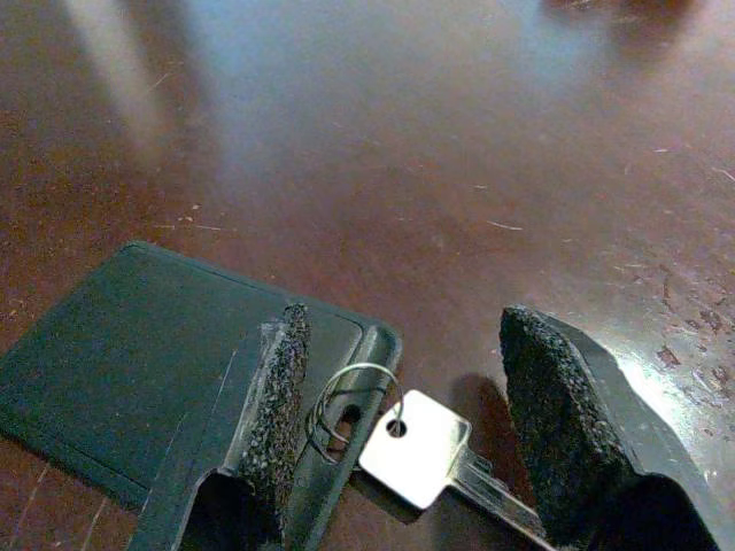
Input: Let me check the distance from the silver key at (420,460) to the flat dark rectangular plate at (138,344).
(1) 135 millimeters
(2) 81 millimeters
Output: (2) 81 millimeters
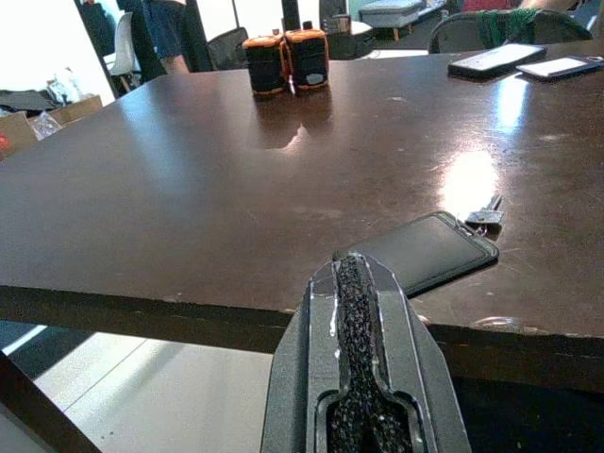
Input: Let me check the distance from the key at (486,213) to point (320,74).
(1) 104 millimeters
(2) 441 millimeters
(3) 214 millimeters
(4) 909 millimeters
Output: (2) 441 millimeters
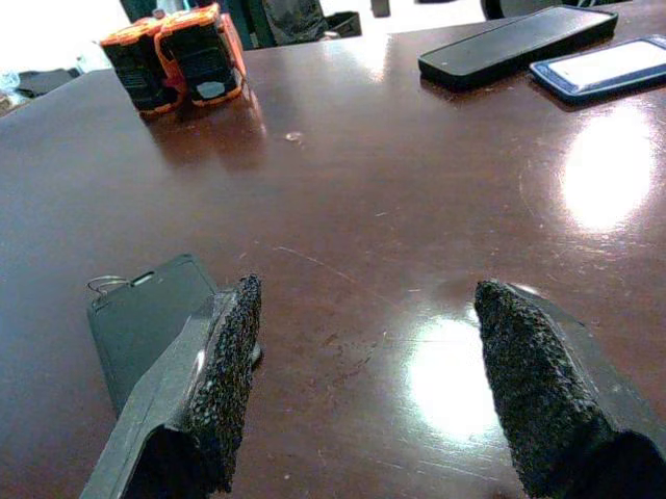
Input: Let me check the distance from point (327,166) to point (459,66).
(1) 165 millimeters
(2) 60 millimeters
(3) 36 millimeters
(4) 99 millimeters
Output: (1) 165 millimeters
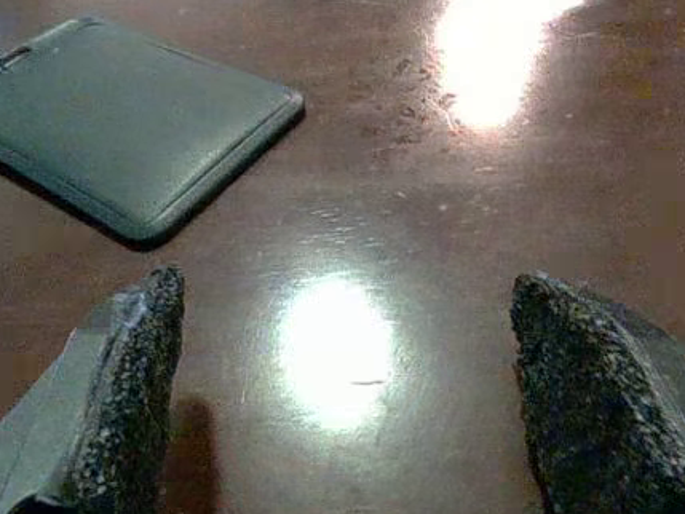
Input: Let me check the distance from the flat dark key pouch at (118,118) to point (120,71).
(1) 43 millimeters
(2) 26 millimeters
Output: (2) 26 millimeters
